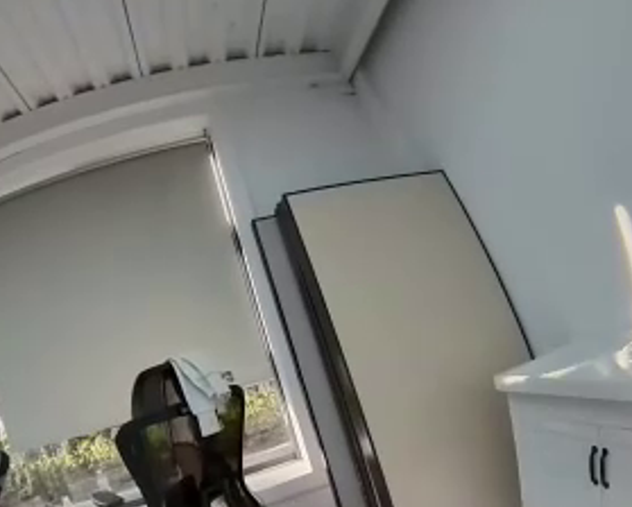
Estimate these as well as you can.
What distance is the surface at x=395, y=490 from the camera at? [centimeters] It's roughly 111.8 centimeters from the lens.
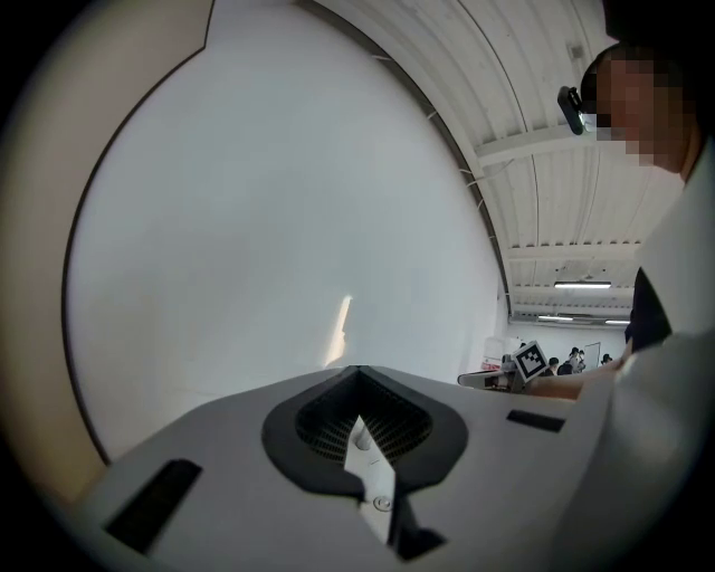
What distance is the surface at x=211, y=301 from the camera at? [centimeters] It's roughly 27.7 centimeters from the lens.
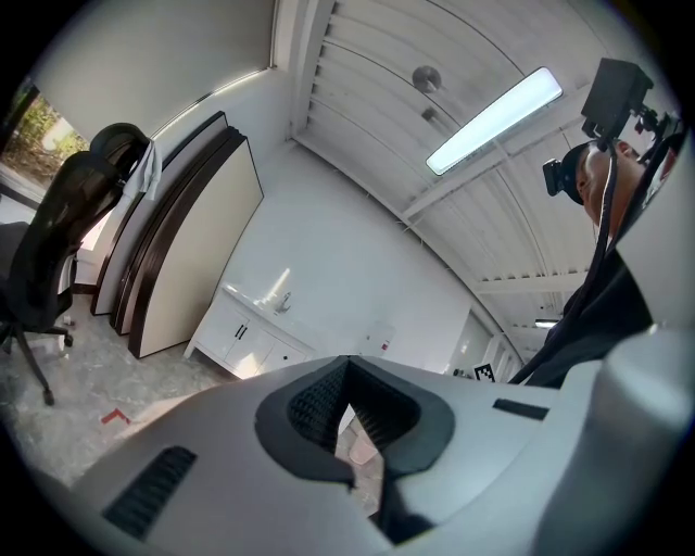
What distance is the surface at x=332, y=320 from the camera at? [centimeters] It's roughly 199.9 centimeters from the lens.
